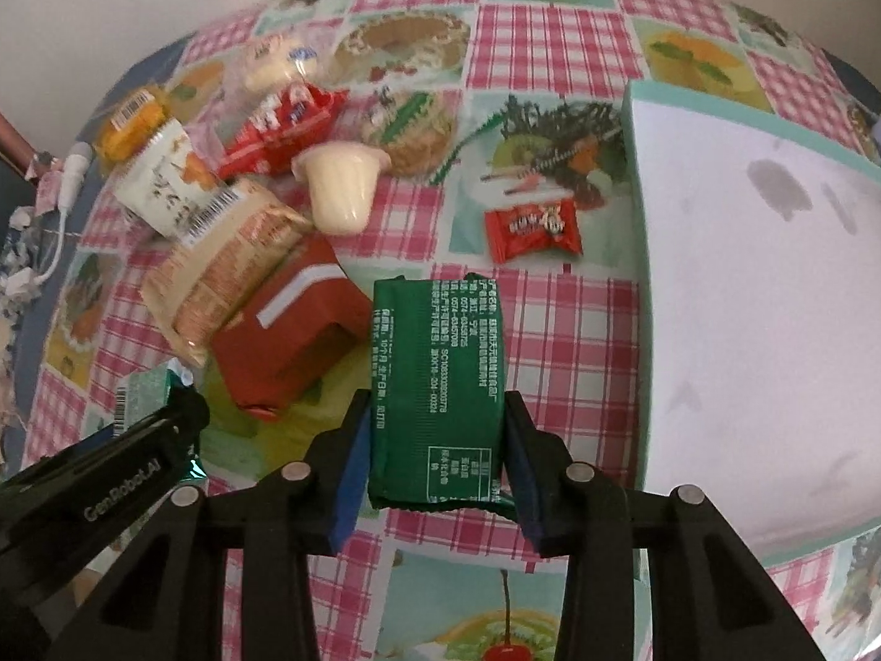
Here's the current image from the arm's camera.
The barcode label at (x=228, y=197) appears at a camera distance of 6.7 in.
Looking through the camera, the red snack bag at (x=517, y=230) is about 6.3 in away.
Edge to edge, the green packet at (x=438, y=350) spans 1.4 in.
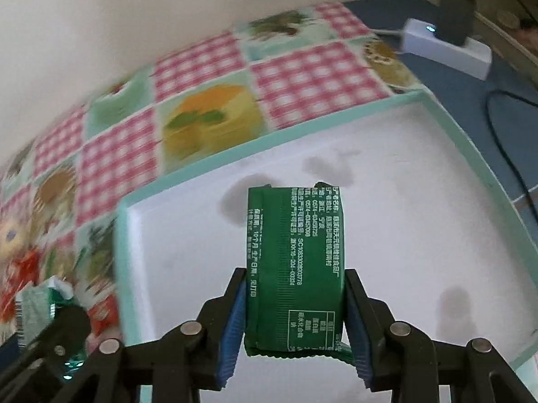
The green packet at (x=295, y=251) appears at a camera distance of 4.1 in.
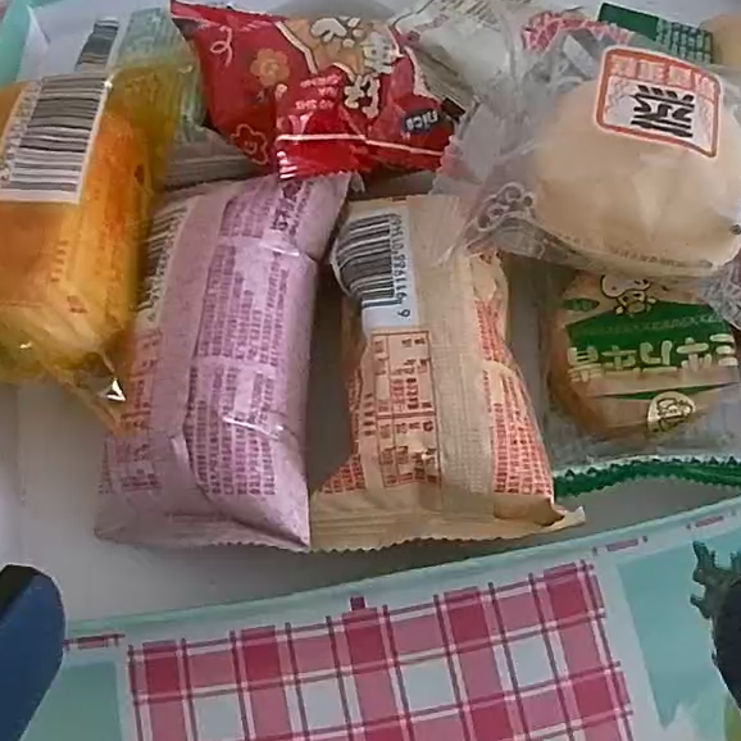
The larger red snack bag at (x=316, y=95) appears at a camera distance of 7.5 in.
